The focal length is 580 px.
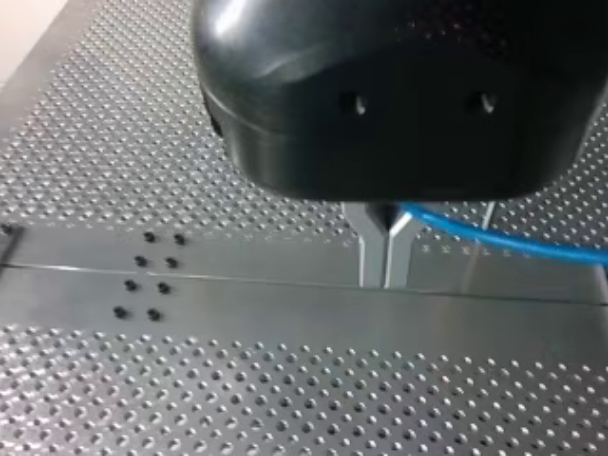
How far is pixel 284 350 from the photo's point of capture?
0.502 meters

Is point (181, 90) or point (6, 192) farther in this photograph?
point (181, 90)

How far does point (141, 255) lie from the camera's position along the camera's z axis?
57.6cm

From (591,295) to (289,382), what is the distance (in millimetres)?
294

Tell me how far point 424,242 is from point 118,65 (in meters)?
0.488

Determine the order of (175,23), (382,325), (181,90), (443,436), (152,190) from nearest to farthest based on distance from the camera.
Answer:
(443,436)
(382,325)
(152,190)
(181,90)
(175,23)

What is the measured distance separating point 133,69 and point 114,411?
19.20 inches

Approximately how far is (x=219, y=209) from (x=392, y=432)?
29.2 cm

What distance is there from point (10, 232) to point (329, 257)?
0.319 m

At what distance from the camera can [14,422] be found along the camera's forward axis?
47.0 centimetres

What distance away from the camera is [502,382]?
18.55 inches

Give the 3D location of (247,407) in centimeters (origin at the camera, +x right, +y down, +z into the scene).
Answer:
(-4.5, 14.5, 46.6)

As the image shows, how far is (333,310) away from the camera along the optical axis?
0.525m

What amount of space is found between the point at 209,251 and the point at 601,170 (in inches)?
17.45

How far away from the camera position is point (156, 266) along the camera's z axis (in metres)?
0.565

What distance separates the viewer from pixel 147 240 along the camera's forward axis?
1.928 feet

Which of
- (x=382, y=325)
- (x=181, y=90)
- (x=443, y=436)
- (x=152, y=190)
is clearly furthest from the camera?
(x=181, y=90)

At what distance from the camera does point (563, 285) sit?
1.756ft

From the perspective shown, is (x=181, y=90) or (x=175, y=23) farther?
(x=175, y=23)

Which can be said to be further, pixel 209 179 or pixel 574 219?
pixel 209 179

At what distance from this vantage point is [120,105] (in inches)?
29.16

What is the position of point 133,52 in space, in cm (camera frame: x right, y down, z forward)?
(-23.2, -24.1, 82.1)

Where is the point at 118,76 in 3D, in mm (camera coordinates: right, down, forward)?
(-241, -197, 781)
